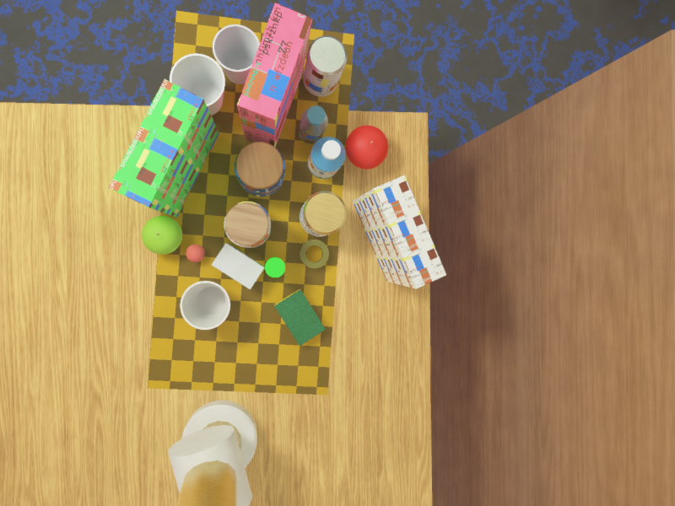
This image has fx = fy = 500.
camera to the sponge located at column 299, row 317 distance pls
Answer in centimeters. Reply in plain English.
Answer:
The camera is separated from the sponge located at column 299, row 317 by 92.0 centimetres.
The ball located at column 195, row 253 farther than the box located at column 274, row 75 by (centimeters)? Reply in plain English.
Answer:
The ball located at column 195, row 253 sits deeper in the scene than the box located at column 274, row 75, by 17.1 centimetres.
Is the point at column 108, row 191 or is the point at column 171, row 454 the farther one from the camera? Reply in plain English.
Answer:
Of the two, the point at column 108, row 191 and the point at column 171, row 454, the farther is the point at column 108, row 191.
camera to the point at column 170, row 192 distance pls
Answer in centimeters. Reply in plain English.
Answer:
In camera coordinates, the point at column 170, row 192 has a depth of 77.9 centimetres.
Between the point at column 176, row 72 and the point at column 504, row 27, which is further from where the shot was taken? Reply in plain English.
Answer:
Between the point at column 504, row 27 and the point at column 176, row 72, the greater distance from the camera belongs to the point at column 504, row 27.
What's the depth to the point at column 335, row 153 (centimeters)? Reply in plain English.
Answer:
The point at column 335, row 153 is at a depth of 82.0 centimetres.
the depth at the point at column 332, row 325 (centimeters)? Reply in plain English.
Answer:
From where the picture was taken, the point at column 332, row 325 is about 95.4 centimetres away.
